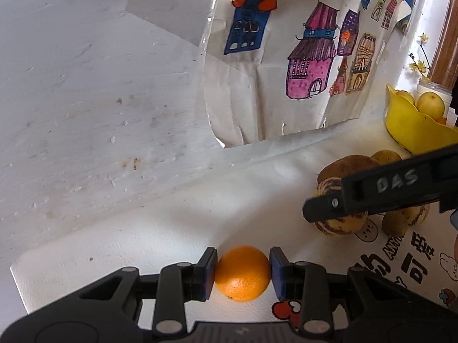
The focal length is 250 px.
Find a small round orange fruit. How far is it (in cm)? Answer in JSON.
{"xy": [243, 270], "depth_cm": 13.2}
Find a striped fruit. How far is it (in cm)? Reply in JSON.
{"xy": [346, 224], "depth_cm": 18.4}
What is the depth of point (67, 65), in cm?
10.1
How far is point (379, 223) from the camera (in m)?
0.246
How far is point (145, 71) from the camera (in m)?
0.139
